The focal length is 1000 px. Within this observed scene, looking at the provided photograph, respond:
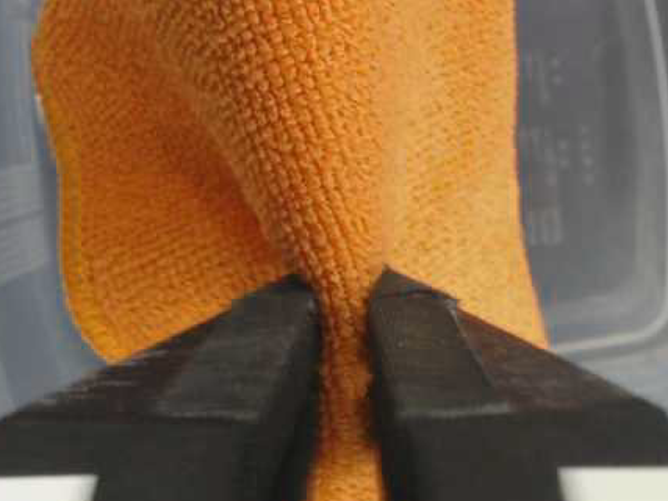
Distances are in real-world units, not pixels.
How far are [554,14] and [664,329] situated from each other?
0.305 feet

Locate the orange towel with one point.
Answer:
(290, 108)

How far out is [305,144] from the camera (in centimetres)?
14.9

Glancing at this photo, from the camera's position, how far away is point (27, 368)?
27.9 centimetres

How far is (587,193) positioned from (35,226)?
0.155 meters

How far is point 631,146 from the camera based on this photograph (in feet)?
0.888

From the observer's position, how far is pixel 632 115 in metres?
0.269

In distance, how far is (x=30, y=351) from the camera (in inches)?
11.05

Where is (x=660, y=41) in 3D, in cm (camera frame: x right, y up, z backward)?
(8.8, 5.6, -26.4)

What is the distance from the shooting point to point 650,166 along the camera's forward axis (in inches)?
10.67

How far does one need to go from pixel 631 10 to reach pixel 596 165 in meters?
0.042

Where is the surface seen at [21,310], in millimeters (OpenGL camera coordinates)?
(-87, -17, -279)

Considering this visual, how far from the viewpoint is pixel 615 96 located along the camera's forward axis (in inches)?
10.59

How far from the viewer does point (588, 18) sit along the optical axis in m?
0.267
